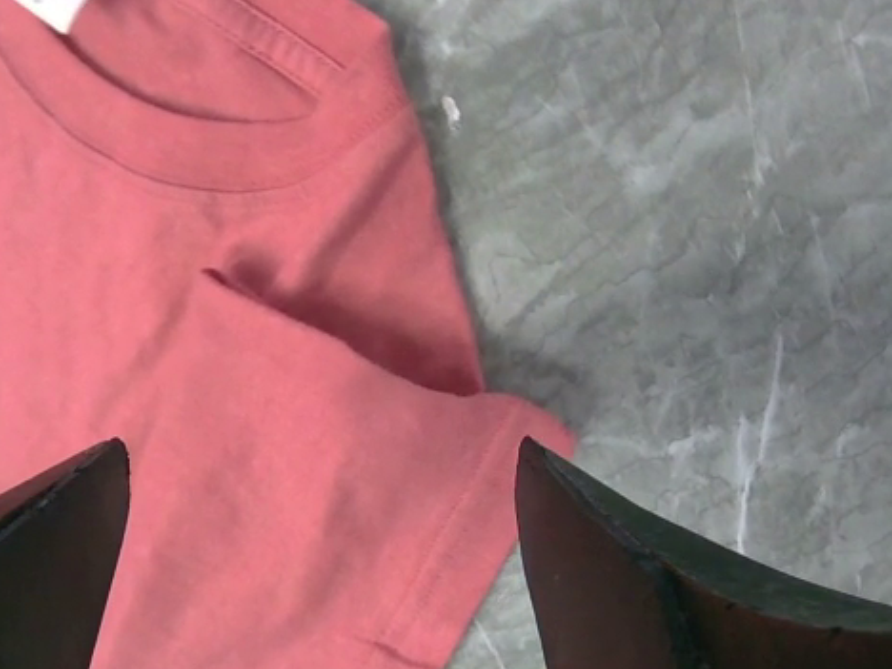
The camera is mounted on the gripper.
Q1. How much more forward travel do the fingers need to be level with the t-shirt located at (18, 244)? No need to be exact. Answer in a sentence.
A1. I'd say 116mm.

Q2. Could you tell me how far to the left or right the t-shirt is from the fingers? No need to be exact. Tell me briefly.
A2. Probably 109mm left.

